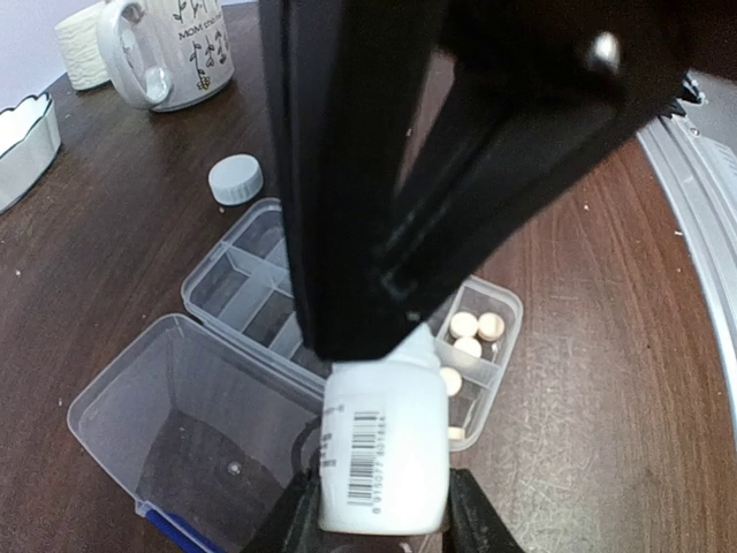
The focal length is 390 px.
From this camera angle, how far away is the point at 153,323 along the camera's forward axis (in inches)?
6.20

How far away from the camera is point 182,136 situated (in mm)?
242

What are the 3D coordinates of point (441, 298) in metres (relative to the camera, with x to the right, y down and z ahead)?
(0.010, 0.002, 0.063)

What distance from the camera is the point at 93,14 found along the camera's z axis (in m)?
0.26

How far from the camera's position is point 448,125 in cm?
6.6

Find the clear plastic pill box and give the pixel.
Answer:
(116,403)

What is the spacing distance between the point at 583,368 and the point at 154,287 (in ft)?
0.66

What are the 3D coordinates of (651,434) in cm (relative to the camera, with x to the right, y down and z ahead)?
(11.4, 6.1, 12.7)

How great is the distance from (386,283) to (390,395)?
0.04 meters

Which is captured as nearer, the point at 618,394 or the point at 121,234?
the point at 618,394

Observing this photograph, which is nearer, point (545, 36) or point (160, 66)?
point (545, 36)

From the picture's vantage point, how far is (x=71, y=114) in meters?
0.29

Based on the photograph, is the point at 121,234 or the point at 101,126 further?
the point at 101,126

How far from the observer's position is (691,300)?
0.16 metres

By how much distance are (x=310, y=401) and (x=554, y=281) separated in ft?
0.40

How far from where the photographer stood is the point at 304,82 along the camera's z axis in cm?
3.7

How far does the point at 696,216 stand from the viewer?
0.20 m

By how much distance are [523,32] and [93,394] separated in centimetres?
19.3
